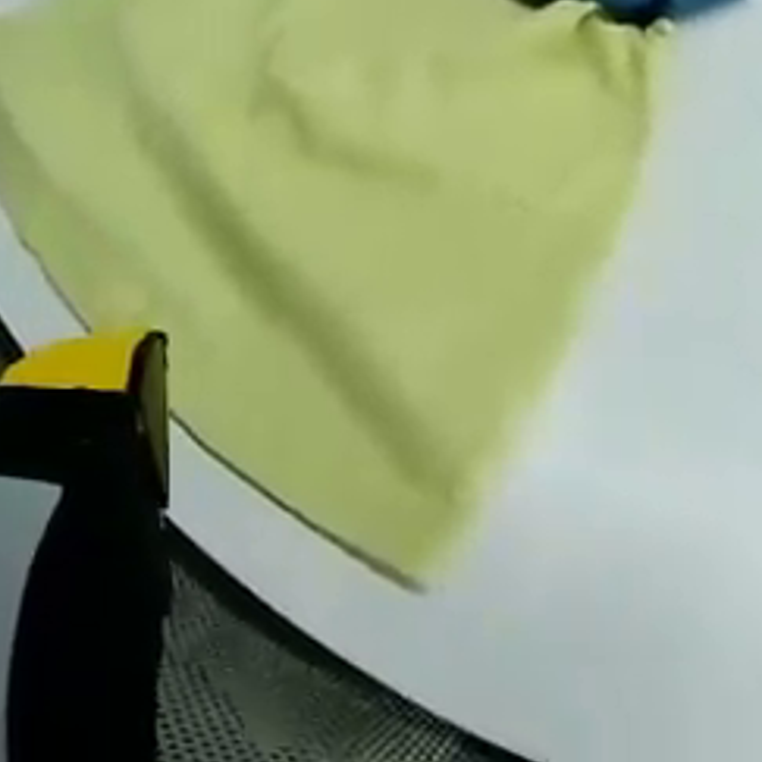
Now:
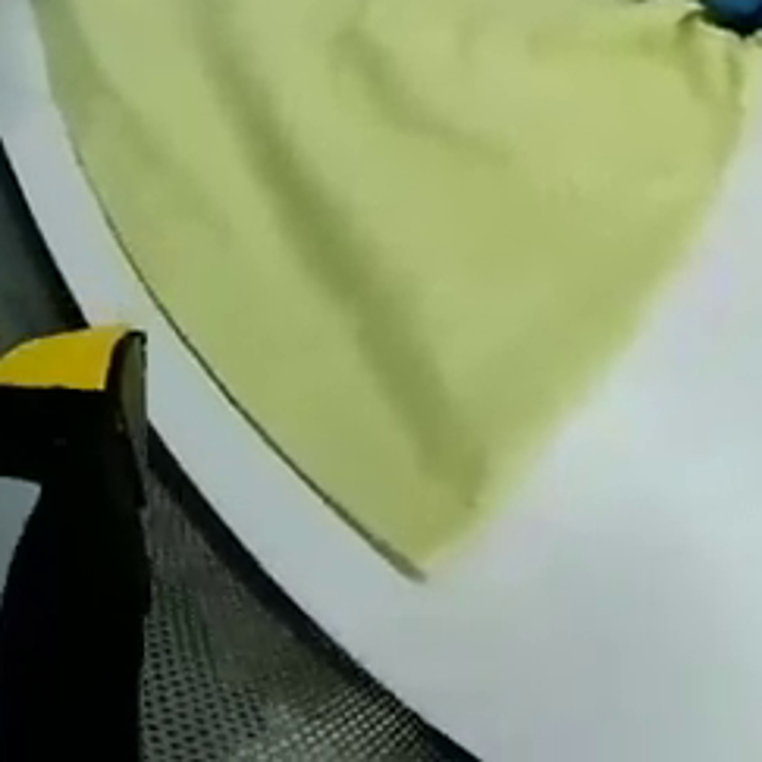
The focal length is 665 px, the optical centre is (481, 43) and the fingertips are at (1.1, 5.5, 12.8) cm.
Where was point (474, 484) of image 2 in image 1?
[454, 492]
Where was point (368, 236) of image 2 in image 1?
[308, 271]
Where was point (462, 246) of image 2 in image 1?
[400, 268]
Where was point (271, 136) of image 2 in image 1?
[199, 188]
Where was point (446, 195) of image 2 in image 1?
[377, 222]
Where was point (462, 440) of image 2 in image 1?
[437, 452]
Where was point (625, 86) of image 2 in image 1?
[534, 93]
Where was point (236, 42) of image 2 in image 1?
[153, 102]
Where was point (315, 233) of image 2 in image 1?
[257, 274]
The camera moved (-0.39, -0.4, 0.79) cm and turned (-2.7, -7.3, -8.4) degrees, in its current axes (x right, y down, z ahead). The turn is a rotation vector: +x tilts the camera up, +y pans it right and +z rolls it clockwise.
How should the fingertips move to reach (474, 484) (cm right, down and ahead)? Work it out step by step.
Same point in image 1: (454, 492)
Lens distortion: noticeable, but triangulation still works here
With the camera's turn undone = (454, 492) rotated by (2.7, 7.3, 8.4) degrees = (477, 444)
Shift in y = 444 - 484 = -40 px
Pixels from centre = 444 - 43 = 401 px
Depth = (focal length · move down - pixels from centre · move ahead) / shift = (665 · (-0.4) - 401 · 0.79) / (-40) = (-266 - 316.79) / (-40) = -582.79 / (-40) = 14.6 cm
Right of the camera ≈ -0.2 cm
Down from the camera ≈ 11.5 cm
Offset = (right, down, depth) - fingertips = (-0.2, 11.5, 14.6) - (1.1, 5.5, 12.8) = (-1.3, 6.0, 1.8) cm
Between the fingers? no
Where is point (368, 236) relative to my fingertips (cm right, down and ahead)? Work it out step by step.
Same point in image 1: (308, 271)
Lens distortion: too large to triangulate
Estimated depth ≈ 20.1 cm
Right of the camera ≈ -3.6 cm
Down from the camera ≈ 6.1 cm
Offset = (right, down, depth) - fingertips = (-3.6, 6.1, 20.1) - (1.1, 5.5, 12.8) = (-4.7, 0.6, 7.3) cm
Between the fingers? no
